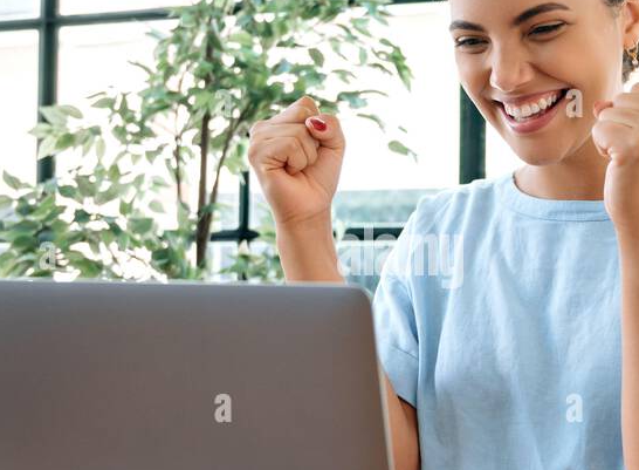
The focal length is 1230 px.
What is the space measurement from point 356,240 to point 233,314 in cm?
245

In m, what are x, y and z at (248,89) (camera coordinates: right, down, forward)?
(-0.15, -0.32, 2.73)

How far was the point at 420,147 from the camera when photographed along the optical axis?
3150 mm

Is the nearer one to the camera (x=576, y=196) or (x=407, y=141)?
(x=576, y=196)

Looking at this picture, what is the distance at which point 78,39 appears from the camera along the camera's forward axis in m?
3.61

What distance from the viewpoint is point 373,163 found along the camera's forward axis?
3.22 m

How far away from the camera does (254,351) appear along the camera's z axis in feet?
2.21

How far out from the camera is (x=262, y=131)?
140cm

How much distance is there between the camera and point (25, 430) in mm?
794

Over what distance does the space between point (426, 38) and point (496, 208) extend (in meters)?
1.67

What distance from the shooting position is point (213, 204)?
288cm

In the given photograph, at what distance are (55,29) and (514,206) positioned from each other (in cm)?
240

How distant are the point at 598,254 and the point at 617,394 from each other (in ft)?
0.62

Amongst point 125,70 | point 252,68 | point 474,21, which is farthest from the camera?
point 125,70

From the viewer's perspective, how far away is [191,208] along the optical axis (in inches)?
128

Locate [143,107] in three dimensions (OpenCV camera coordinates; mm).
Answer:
(-388, -281, 2775)

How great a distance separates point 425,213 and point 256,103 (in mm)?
1206

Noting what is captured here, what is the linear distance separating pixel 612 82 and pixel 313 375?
0.90 metres

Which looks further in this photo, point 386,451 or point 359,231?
point 359,231

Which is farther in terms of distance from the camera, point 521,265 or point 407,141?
point 407,141

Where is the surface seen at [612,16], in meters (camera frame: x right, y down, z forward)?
(0.34, -0.26, 1.44)

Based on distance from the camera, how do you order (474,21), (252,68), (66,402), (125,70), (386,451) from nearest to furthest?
1. (386,451)
2. (66,402)
3. (474,21)
4. (252,68)
5. (125,70)

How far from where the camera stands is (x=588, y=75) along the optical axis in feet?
4.56
